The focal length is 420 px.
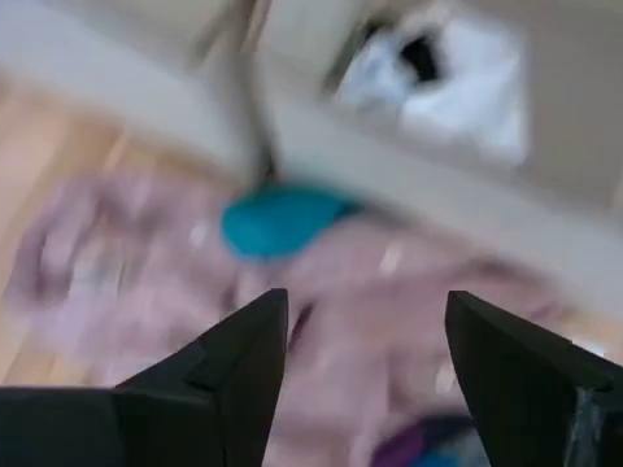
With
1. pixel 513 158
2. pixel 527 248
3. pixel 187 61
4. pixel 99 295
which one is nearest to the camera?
pixel 187 61

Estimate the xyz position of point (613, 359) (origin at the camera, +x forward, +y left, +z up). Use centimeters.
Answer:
(34.1, -25.0, -10.5)

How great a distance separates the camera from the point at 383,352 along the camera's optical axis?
279 mm

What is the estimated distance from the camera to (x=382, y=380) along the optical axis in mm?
280

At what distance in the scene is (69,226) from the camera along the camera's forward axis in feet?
1.037

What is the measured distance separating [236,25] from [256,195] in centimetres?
13.6

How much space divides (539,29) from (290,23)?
290 millimetres

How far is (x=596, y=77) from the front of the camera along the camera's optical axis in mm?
368

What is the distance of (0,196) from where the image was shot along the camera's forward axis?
36.7cm

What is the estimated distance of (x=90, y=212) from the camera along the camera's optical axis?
327mm

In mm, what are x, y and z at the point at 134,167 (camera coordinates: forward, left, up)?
(370, 155, 57)

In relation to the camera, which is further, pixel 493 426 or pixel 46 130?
pixel 46 130

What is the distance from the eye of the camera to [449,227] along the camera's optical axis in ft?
0.864

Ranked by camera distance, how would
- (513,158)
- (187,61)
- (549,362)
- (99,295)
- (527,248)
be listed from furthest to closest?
1. (513,158)
2. (99,295)
3. (527,248)
4. (187,61)
5. (549,362)

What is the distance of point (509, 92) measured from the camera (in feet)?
1.122

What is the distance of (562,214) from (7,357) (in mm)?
412

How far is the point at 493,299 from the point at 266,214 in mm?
168

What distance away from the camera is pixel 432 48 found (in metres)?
0.327

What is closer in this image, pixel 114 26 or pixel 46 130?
pixel 114 26

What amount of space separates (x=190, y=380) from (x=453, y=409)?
0.866 feet

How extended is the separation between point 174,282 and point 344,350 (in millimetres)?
130

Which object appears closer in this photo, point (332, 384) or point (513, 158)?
point (332, 384)

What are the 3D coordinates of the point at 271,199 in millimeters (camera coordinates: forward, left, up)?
(286, 27, 23)
